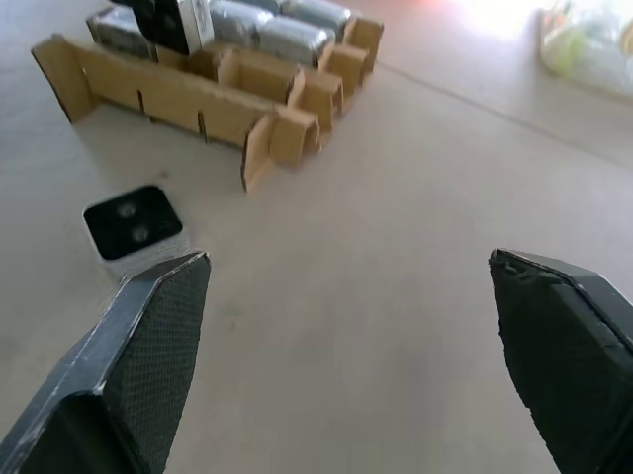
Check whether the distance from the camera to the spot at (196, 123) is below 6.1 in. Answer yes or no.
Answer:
No
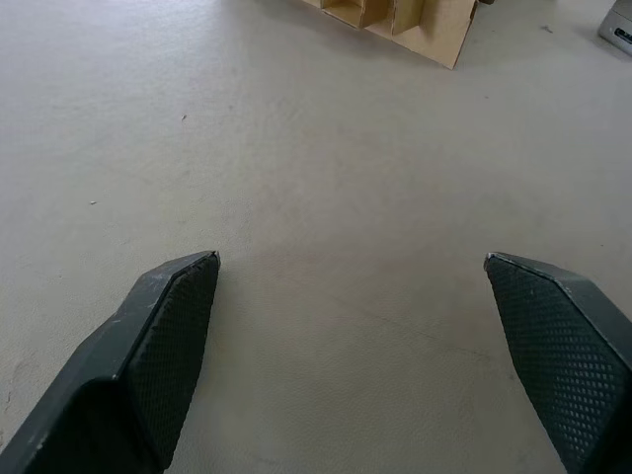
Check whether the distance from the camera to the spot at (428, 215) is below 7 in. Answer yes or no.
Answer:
Yes
